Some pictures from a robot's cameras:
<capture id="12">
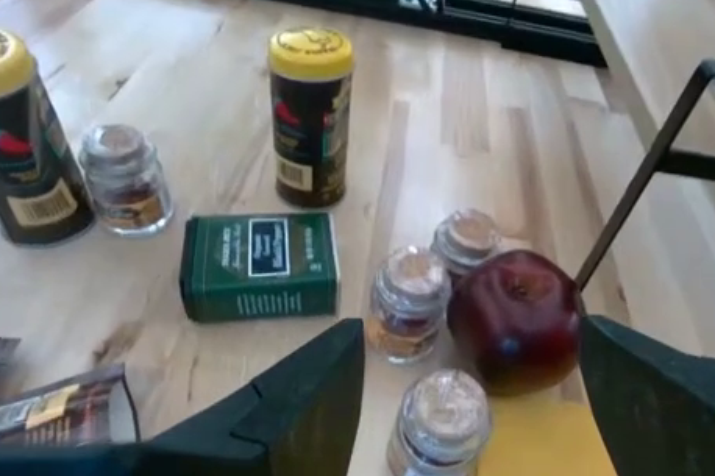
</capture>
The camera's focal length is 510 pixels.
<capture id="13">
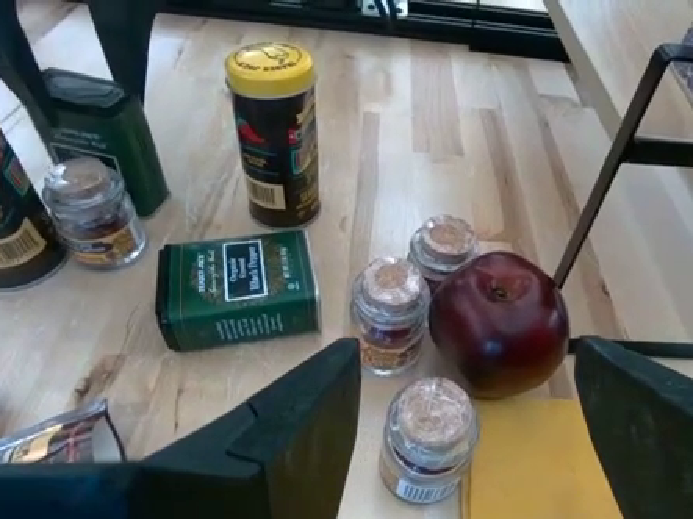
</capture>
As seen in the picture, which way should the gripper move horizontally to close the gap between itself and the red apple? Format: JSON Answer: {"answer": "right"}
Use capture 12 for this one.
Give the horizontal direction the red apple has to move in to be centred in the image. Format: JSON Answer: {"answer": "left"}
